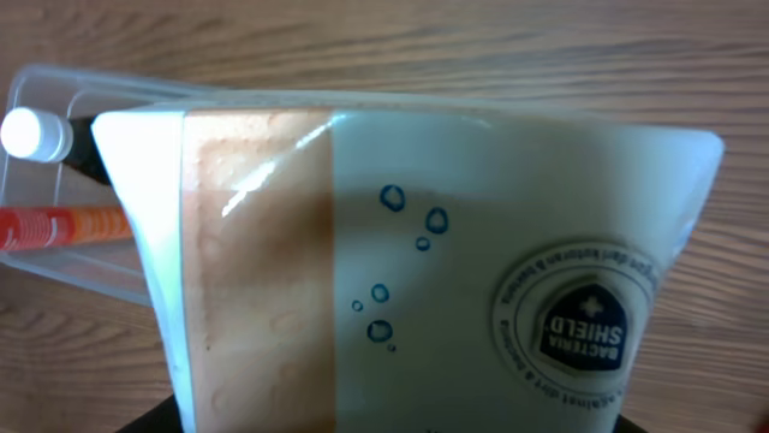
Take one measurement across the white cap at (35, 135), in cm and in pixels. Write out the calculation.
True size: about 3.1 cm
Edges: (31, 160), (41, 110)
Size in the image = sqrt((41 - 31)^2 + (160 - 110)^2) = 51 px
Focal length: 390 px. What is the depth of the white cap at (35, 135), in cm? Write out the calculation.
Distance from the camera = focal length * true size / size in the image = 390 * 3.1 / 51 = 23.7 cm
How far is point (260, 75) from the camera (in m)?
0.322
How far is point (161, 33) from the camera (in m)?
0.338
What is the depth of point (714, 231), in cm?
26.5
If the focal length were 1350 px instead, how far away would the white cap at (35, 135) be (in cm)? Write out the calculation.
Distance from the camera = focal length * true size / size in the image = 1350 * 3.1 / 51 = 82.1 cm
